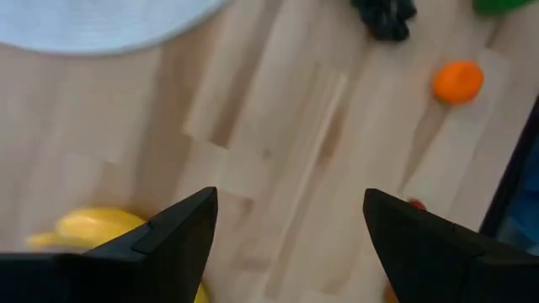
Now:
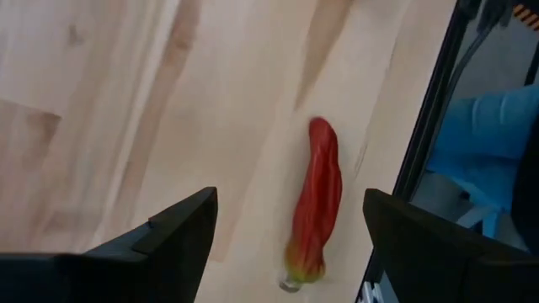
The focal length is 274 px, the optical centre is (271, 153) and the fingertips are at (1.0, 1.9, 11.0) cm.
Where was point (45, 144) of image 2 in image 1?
[246, 217]
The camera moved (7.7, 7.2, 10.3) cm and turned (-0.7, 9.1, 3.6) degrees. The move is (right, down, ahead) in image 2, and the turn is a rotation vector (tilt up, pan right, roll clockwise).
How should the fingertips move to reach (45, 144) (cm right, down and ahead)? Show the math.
Same point in image 1: (246, 217)
Lens distortion: small
Corrected for the turn = (246, 217) rotated by (0.7, -9.1, -3.6) degrees = (205, 218)
Parallax in x = 205 − 45 = 160 px
Pixels from centre = 205 − 271 = -66 px
Depth = (focal length × move right − pixels from centre × move ahead) / parallax = (274 × 7.7 − (-66) × 10.3) / 160 = (2109.8 − (-679.8)) / 160 = 2789.6 / 160 = 17.4 cm
Right of the camera ≈ -14.5 cm
Down from the camera ≈ -0.6 cm
Offset = (right, down, depth) − fingertips = (-14.5, -0.6, 17.4) − (1.0, 1.9, 11.0) = (-15.5, -2.5, 6.4) cm
Between the fingers? no
